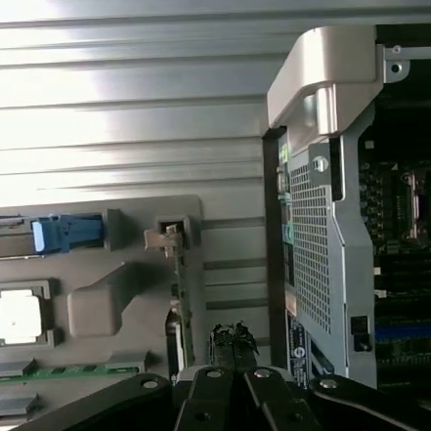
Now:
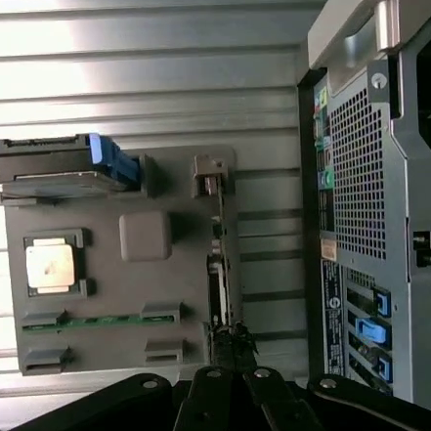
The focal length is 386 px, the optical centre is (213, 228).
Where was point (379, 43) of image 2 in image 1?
[319, 128]
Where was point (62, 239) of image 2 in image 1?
[29, 291]
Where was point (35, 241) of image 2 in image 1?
[2, 293]
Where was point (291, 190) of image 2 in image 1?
[258, 238]
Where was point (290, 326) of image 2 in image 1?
hidden
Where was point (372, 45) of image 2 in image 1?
[316, 125]
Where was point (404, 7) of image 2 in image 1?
[341, 96]
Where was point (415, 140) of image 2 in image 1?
[355, 224]
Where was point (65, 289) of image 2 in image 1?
[33, 340]
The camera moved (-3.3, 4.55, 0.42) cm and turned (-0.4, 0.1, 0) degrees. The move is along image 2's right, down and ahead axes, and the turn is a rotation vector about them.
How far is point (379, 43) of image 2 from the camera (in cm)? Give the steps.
Match in image 1: (319, 128)
Lens distortion: small
With the camera's turn undone = (319, 128) rotated by (0.4, -0.1, 0) degrees = (318, 125)
Parallax in y = 125 - 43 = 82 px
Pixels from centre = 125 - 228 = -103 px
Depth = (focal length · move down - pixels from centre · move ahead) / parallax = (386 · 4.55 - (-103) · 0.42) / 82 = (1756.3 - (-43.26)) / 82 = 1799.56 / 82 = 21.9 cm
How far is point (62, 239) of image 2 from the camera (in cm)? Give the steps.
Match in image 1: (29, 291)
Lens distortion: small
With the camera's turn undone = (29, 291) rotated by (0.4, -0.1, 0) degrees = (28, 288)
Parallax in y = 288 - 239 = 49 px
Pixels from centre = 288 - 228 = 60 px
Depth = (focal length · move down - pixels from centre · move ahead) / parallax = (386 · 4.55 - 60 · 0.42) / 49 = (1756.3 - 25.2) / 49 = 1731.1 / 49 = 35.3 cm
